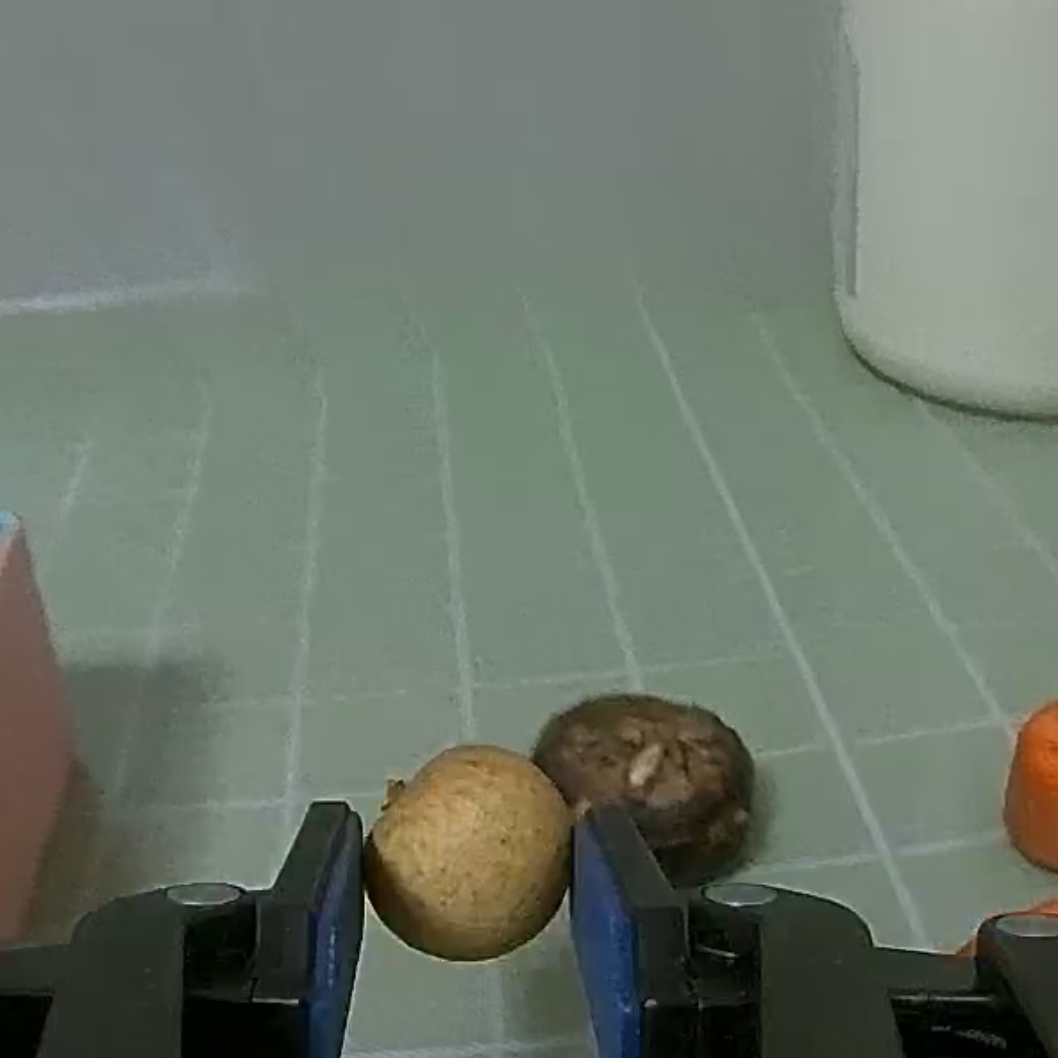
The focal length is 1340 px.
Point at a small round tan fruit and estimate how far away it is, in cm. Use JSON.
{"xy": [465, 865], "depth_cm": 13.5}
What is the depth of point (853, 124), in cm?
39.2
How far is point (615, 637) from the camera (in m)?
0.306
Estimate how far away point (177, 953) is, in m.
0.091
